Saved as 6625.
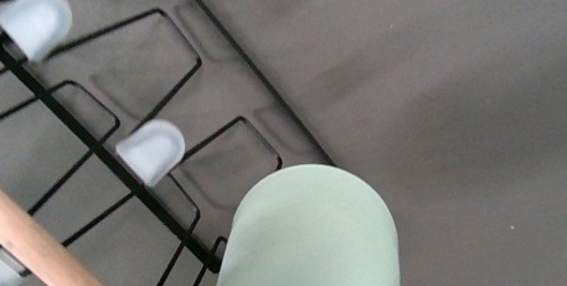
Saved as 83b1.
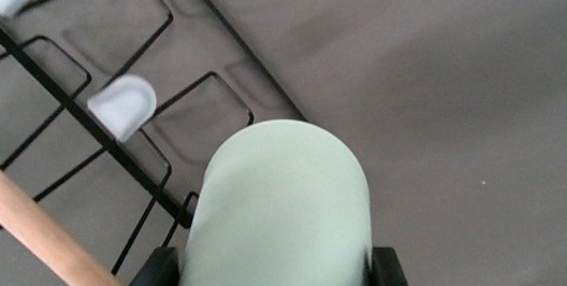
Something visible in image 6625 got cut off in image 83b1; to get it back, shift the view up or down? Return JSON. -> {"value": "up"}
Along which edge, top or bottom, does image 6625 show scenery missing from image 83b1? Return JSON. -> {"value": "top"}
